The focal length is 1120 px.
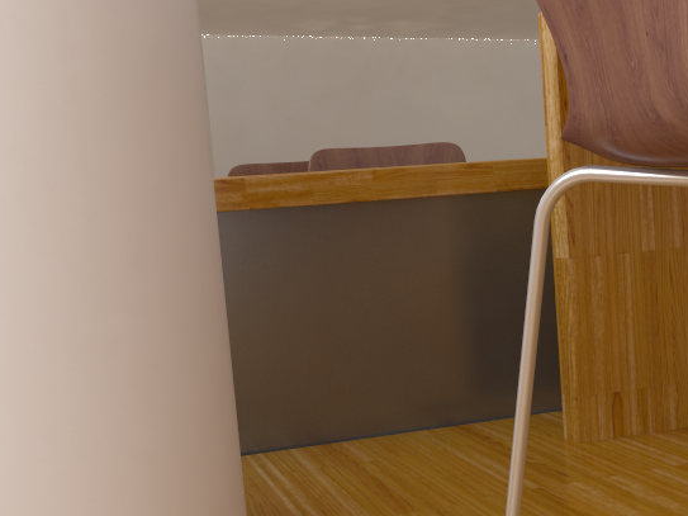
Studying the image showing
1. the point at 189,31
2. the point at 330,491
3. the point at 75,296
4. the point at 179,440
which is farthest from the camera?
the point at 330,491

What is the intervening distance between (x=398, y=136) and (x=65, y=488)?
12.2 m

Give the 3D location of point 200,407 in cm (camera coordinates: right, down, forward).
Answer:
(-13, 14, 107)

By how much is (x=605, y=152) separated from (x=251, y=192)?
93cm

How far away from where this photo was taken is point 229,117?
41.4 ft

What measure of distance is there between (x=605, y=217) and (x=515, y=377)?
358mm

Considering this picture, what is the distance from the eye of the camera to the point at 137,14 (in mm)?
1028

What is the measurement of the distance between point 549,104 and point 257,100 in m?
11.3

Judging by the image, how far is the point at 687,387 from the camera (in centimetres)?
159

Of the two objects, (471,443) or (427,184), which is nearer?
(471,443)

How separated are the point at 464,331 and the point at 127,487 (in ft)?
2.83

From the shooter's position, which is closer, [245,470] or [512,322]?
[245,470]

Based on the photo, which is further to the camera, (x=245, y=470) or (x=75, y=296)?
(x=245, y=470)

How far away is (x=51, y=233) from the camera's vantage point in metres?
0.97

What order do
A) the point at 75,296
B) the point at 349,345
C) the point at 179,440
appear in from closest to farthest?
the point at 75,296 → the point at 179,440 → the point at 349,345

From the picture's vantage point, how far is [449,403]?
1763 mm

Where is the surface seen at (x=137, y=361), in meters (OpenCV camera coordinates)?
(-0.18, 0.09, 1.01)

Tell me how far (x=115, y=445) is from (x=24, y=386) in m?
0.09

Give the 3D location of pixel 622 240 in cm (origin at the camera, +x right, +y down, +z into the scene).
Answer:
(39, -3, 156)

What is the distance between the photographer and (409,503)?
1.31 metres

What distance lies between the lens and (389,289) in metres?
1.74

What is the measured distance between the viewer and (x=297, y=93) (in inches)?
503

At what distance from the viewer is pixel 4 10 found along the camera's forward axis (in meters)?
0.95
